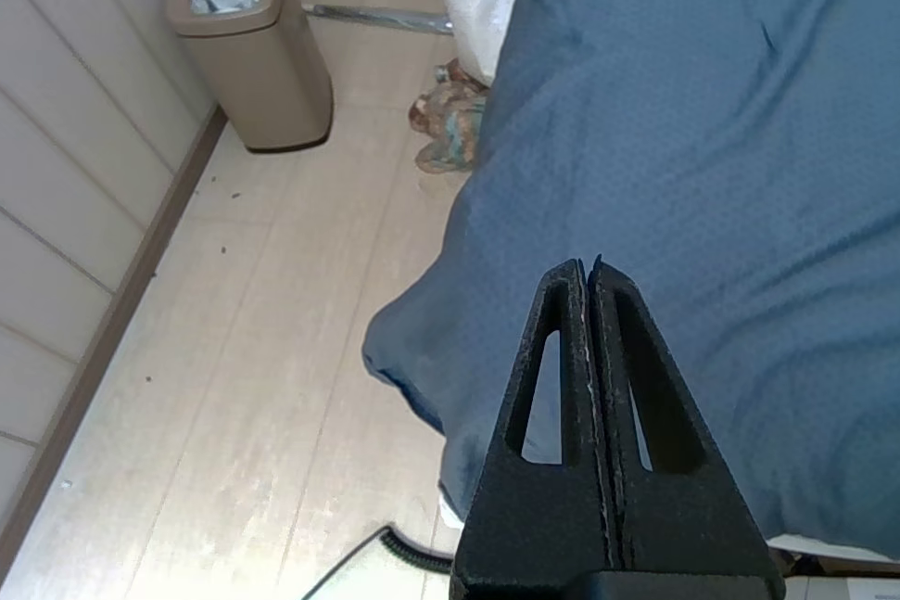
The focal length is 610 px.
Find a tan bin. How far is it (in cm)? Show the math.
Pixel: (253, 45)
Opposite edges: (203, 73), (312, 34)
Apparent size = √((312 − 203)² + (73 − 34)²) = 116 px
True size ≈ 22.0 cm
Distance = focal length × true size ÷ apparent size = 610 × 22.0 ÷ 116 = 115.7 cm
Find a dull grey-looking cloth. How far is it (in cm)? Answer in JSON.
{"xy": [804, 134], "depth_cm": 41.1}
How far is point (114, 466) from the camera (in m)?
1.07
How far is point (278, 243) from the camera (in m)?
1.26
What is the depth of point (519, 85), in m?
0.45
